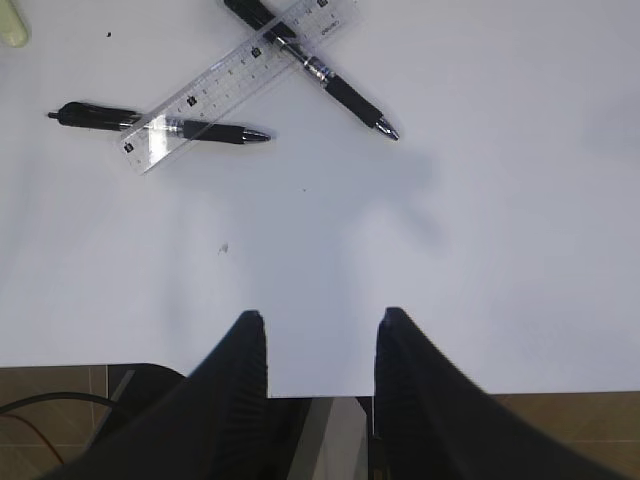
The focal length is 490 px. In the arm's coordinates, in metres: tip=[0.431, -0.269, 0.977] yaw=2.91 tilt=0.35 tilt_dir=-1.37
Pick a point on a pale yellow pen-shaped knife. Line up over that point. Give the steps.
Pale yellow pen-shaped knife: pixel (14, 34)
Going straight down, the gripper lands at: (356, 229)
Offset right in the picture ≈ -0.227 m
Offset up in the picture ≈ 0.125 m
Picture right, in the arm's axes = (cos(yaw), sin(yaw)) = (cos(2.91), sin(2.91)) = (-0.973, 0.230)
Picture up, in the arm's axes = (-sin(yaw), cos(yaw)) = (-0.230, -0.973)
Move = offset right × picture right + offset up × picture up = -0.227 × (-0.973, 0.230) + 0.125 × (-0.230, -0.973) = (0.192, -0.174) m
Target = tip + move = (0.431, -0.269) + (0.192, -0.174) = (0.623, -0.443) m
Distance to move = √(0.192² + (-0.174)²) = 0.259 m
Already lined up (within 0.02 m)? 0.259 ≥ 0.02, so no
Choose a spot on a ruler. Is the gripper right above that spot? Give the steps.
Ruler: pixel (256, 62)
Going straight down, the gripper lands at: (356, 229)
Offset right in the picture ≈ -0.062 m
Offset up in the picture ≈ 0.102 m
Picture right, in the arm's axes = (cos(yaw), sin(yaw)) = (cos(2.91), sin(2.91)) = (-0.973, 0.230)
Picture up, in the arm's axes = (-sin(yaw), cos(yaw)) = (-0.230, -0.973)
Move = offset right × picture right + offset up × picture up = -0.062 × (-0.973, 0.230) + 0.102 × (-0.230, -0.973) = (0.037, -0.114) m
Target = tip + move = (0.431, -0.269) + (0.037, -0.114) = (0.468, -0.383) m
Distance to move = √(0.037² + (-0.114)²) = 0.120 m
Lined up (within 0.02 m)? 0.120 ≥ 0.02, so no
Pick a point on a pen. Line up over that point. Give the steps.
Pen: pixel (76, 114)
Going straight down, the gripper lands at: (356, 229)
Offset right in the picture ≈ -0.179 m
Offset up in the picture ≈ 0.072 m
Picture right, in the arm's axes = (cos(yaw), sin(yaw)) = (cos(2.91), sin(2.91)) = (-0.973, 0.230)
Picture up, in the arm's axes = (-sin(yaw), cos(yaw)) = (-0.230, -0.973)
Move = offset right × picture right + offset up × picture up = -0.179 × (-0.973, 0.230) + 0.072 × (-0.230, -0.973) = (0.158, -0.111) m
Target = tip + move = (0.431, -0.269) + (0.158, -0.111) = (0.589, -0.380) m
Distance to move = √(0.158² + (-0.111)²) = 0.193 m
Already lined up (within 0.02 m)? 0.193 ≥ 0.02, so no
